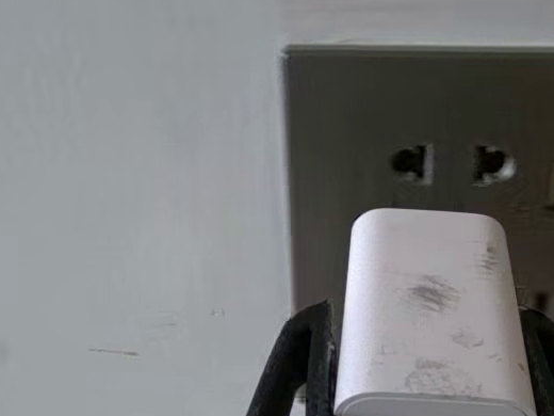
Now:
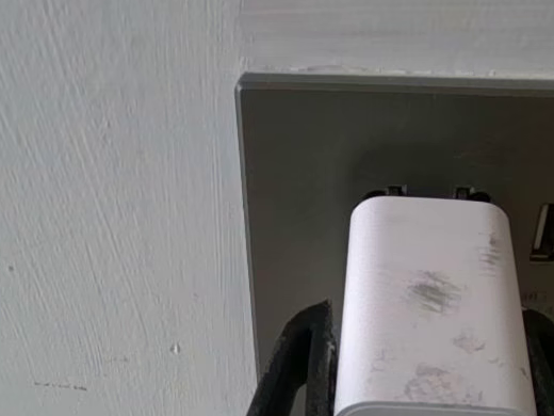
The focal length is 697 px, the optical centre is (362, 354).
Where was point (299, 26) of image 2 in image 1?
[337, 1]
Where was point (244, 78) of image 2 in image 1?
[287, 48]
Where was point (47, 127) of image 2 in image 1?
[111, 99]
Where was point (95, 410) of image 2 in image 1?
[143, 374]
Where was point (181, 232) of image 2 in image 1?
[227, 196]
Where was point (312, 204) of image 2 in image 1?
[348, 163]
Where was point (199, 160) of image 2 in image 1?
[245, 128]
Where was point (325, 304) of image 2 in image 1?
on the gripper
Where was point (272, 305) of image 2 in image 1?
[310, 262]
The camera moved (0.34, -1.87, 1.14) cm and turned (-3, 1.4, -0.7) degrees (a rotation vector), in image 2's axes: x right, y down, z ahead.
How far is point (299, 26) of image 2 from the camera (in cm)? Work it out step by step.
In image 1: (337, 1)
Lens distortion: small
Corrected for the turn = (337, 1) rotated by (3, -1.4, 0.7) degrees = (324, -47)
Parallax in y = -47 - 26 = -73 px
Pixels from centre = -47 - 354 = -401 px
Depth = (focal length × move down - pixels from centre × move ahead) / parallax = (697 × (-1.87) - (-401) × 1.14) / (-73) = (-1303.39 - (-457.14)) / (-73) = -846.25 / (-73) = 11.6 cm
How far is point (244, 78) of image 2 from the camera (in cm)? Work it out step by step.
In image 1: (287, 48)
Lens distortion: small
Corrected for the turn = (287, 48) rotated by (3, -1.4, 0.7) degrees = (272, 1)
Parallax in y = 1 - 78 = -77 px
Pixels from centre = 1 - 354 = -353 px
Depth = (focal length × move down - pixels from centre × move ahead) / parallax = (697 × (-1.87) - (-353) × 1.14) / (-77) = (-1303.39 - (-402.42)) / (-77) = -900.97 / (-77) = 11.7 cm
